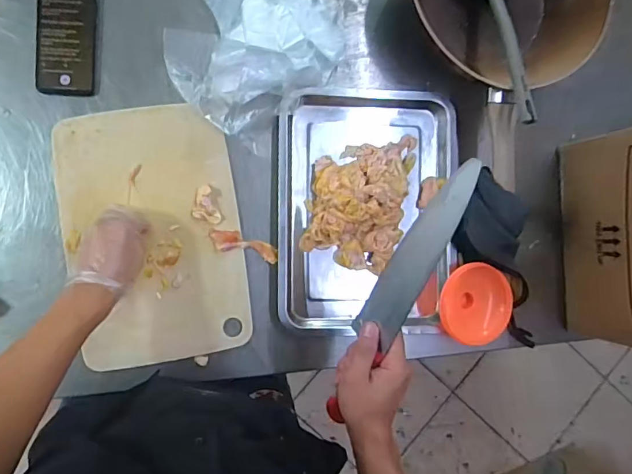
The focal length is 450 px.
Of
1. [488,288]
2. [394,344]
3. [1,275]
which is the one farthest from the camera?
[488,288]

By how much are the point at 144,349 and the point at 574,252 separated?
63.1cm

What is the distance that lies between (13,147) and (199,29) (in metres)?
0.31

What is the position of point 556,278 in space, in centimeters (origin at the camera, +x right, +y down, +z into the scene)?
(36.1, 6.2, 72.7)

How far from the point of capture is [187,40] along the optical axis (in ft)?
2.03

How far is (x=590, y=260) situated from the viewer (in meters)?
0.67

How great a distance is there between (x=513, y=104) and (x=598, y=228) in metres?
0.20

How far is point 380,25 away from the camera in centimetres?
68.3

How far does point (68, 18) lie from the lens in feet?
1.89

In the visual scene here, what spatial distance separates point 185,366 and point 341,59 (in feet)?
1.61

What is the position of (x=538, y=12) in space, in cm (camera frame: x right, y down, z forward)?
(34.0, -34.7, 72.2)

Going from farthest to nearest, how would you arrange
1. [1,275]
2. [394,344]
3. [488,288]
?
[488,288]
[1,275]
[394,344]

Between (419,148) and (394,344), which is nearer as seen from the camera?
(394,344)

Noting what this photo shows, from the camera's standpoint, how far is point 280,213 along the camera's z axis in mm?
628

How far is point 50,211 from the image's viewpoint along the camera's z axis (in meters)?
0.58

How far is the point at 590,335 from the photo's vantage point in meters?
0.68

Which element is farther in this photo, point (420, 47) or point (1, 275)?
point (420, 47)

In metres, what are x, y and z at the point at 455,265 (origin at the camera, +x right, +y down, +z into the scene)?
(0.200, 0.041, 0.680)

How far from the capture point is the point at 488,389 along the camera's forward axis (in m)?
1.58

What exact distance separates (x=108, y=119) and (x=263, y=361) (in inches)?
15.85

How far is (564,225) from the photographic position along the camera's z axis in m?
0.73

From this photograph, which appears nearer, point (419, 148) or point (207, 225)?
point (207, 225)

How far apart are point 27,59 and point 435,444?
5.138 feet
